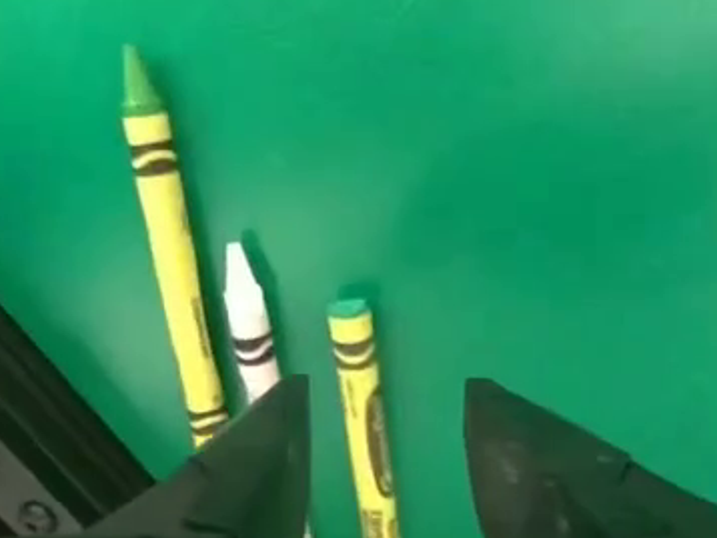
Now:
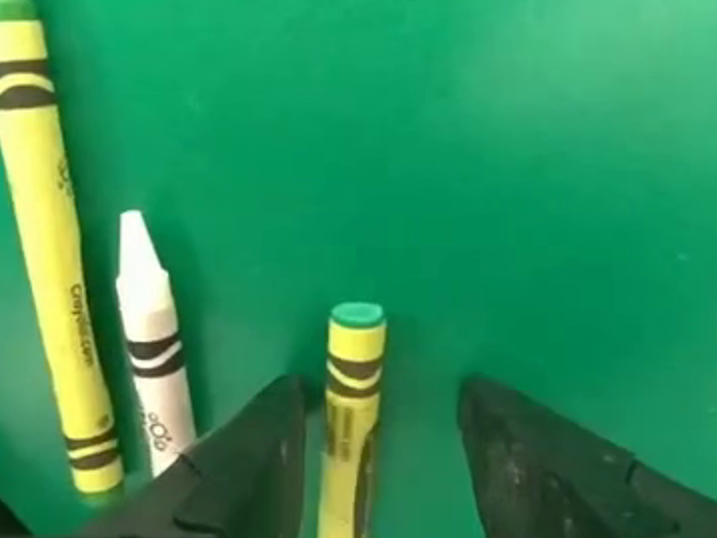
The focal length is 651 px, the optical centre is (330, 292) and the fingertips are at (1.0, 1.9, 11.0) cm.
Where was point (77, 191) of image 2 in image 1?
[194, 231]
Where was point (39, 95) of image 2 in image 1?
[167, 164]
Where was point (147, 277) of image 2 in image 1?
[246, 291]
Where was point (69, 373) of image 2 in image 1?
[190, 363]
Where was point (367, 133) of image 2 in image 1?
[403, 172]
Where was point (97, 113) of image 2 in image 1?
[206, 172]
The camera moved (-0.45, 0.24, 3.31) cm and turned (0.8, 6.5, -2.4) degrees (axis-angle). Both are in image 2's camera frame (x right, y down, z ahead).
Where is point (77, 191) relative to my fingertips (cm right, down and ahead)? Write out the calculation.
Match in image 1: (194, 231)
Lens distortion: small
Without the rotation = (194, 231) rotated by (-0.8, -6.5, 2.4) degrees = (118, 231)
Parallax in x = 118 - 77 = 41 px
Pixels from centre = 118 - 330 = -212 px
Depth = (focal length · move right - pixels from centre · move ahead) / parallax = (651 · (-0.45) - (-212) · 3.31) / 41 = (-292.95 - (-701.72)) / 41 = 408.77 / 41 = 10.0 cm
Right of the camera = (x - centre x) · depth / focal length = (77 - 330) · 10.0 / 651 = -3.9 cm
Down from the camera = (y - centre y) · depth / focal length = (191 - 292) · 10.0 / 651 = -1.6 cm
Offset = (right, down, depth) - fingertips = (-3.9, -1.6, 10.0) - (1.0, 1.9, 11.0) = (-4.9, -3.5, -1.0) cm
Between the fingers? no
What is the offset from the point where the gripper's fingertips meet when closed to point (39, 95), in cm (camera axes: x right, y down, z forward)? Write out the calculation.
Match in image 1: (167, 164)
Lens distortion: small
Without the rotation = (167, 164) rotated by (-0.8, -6.5, 2.4) degrees = (92, 161)
Parallax in y = 161 - 95 = 66 px
Pixels from centre = 161 - 292 = -131 px
Depth = (focal length · move down - pixels from centre · move ahead) / parallax = (651 · 0.24 - (-131) · 3.31) / 66 = (156.24 - (-433.61)) / 66 = 589.85 / 66 = 8.9 cm
Right of the camera = (x - centre x) · depth / focal length = (39 - 330) · 8.9 / 651 = -4.0 cm
Down from the camera = (y - centre y) · depth / focal length = (95 - 292) · 8.9 / 651 = -2.7 cm
Offset = (right, down, depth) - fingertips = (-4.0, -2.7, 8.9) - (1.0, 1.9, 11.0) = (-5.0, -4.6, -2.1) cm
Between the fingers? no
